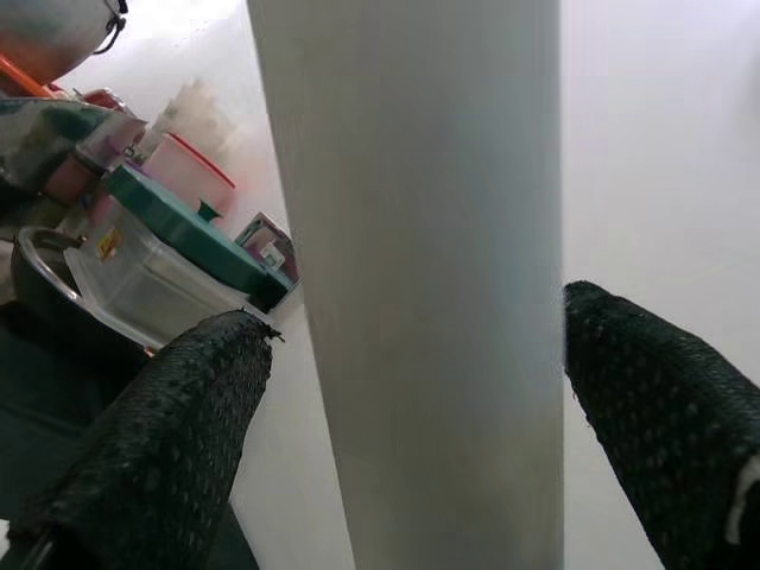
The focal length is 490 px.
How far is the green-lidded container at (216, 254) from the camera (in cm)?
70.1
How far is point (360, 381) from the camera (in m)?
0.08
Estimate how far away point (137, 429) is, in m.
0.06
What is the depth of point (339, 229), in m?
0.08
